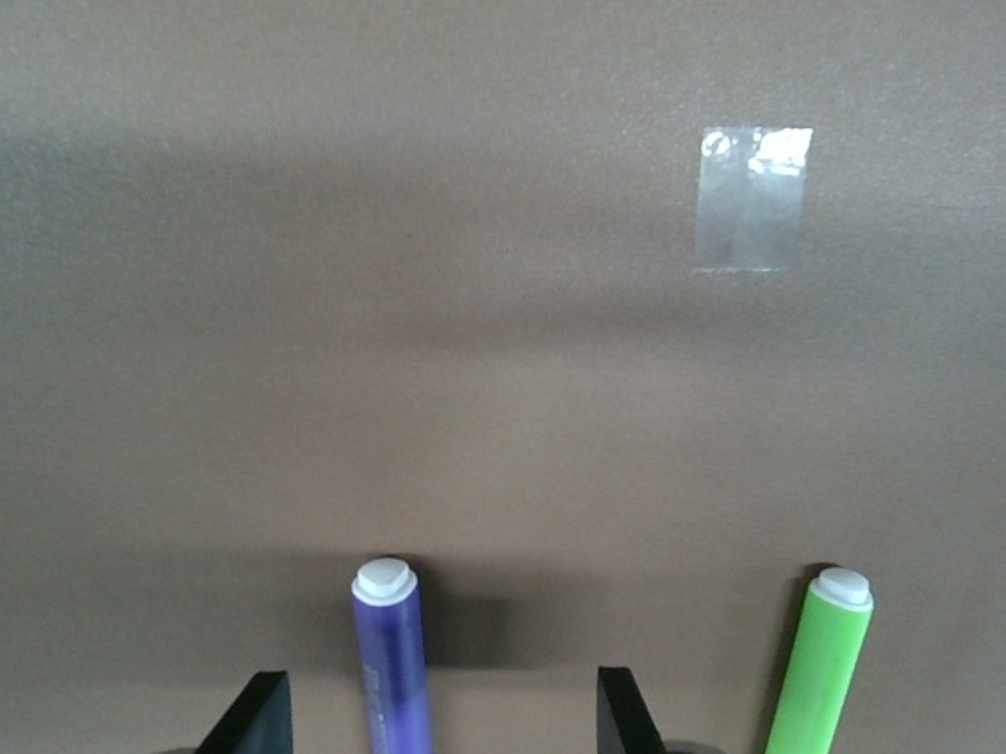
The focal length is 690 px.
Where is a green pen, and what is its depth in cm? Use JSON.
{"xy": [837, 601], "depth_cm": 17.8}
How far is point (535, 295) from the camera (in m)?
0.152
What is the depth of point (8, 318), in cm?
14.2
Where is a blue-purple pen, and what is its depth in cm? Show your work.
Location: (386, 596)
Opposite edges: (368, 710), (427, 705)
Apparent size = sqrt((427 - 368)^2 + (710 - 705)^2) = 59 px
Real size: about 1.5 cm
Depth = focal length * real size / apparent size = 690 * 1.5 / 59 = 17.5 cm
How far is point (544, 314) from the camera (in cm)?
15.3
